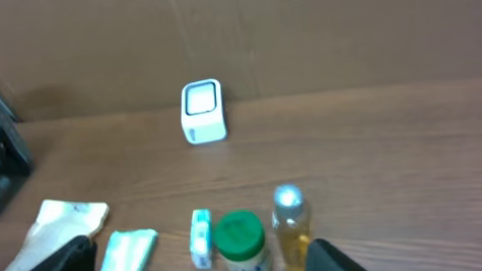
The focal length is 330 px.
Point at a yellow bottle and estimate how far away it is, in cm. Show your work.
Location: (291, 212)
Opposite edges: (277, 237), (310, 236)
Apparent size = sqrt((310 - 277)^2 + (237 - 236)^2) = 33 px
Real size ≈ 3.6 cm
Depth = focal length * real size / apparent size = 330 * 3.6 / 33 = 36.0 cm
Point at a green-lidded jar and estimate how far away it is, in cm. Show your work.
Location: (239, 236)
Opposite edges: (221, 254), (265, 239)
Apparent size = sqrt((265 - 221)^2 + (254 - 239)^2) = 46 px
Real size ≈ 5.9 cm
Depth = focal length * real size / apparent size = 330 * 5.9 / 46 = 42.3 cm
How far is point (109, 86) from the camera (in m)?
0.910
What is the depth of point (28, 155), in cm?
88.6
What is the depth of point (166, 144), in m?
0.760
